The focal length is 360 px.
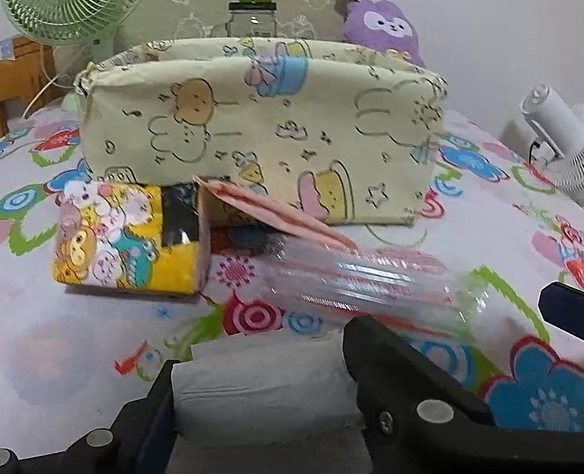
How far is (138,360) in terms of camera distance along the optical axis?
13.2cm

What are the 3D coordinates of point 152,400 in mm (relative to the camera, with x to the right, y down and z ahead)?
(-37, 43, 85)

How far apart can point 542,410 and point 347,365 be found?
0.359ft

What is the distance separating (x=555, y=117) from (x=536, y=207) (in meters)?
0.49

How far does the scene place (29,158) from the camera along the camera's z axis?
0.30m

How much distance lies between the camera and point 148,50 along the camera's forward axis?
254mm

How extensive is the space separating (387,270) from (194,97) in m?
0.12

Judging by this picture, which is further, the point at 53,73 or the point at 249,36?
the point at 53,73

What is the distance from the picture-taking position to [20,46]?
0.46 m

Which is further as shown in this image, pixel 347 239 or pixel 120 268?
pixel 347 239

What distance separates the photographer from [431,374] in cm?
6.8

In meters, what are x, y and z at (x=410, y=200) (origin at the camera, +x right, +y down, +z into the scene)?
(0.071, -0.023, 0.212)

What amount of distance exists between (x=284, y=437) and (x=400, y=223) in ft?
0.56

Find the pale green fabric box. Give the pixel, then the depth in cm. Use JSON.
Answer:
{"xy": [265, 130], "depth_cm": 17.5}

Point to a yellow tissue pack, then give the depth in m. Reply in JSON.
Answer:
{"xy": [129, 247], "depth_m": 0.150}

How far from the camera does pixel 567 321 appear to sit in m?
0.12

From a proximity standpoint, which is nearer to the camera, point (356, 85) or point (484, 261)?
point (356, 85)

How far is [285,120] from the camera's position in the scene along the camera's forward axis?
0.17m

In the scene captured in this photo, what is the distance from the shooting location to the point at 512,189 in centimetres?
30.7

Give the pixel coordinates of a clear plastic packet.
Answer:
[365, 280]
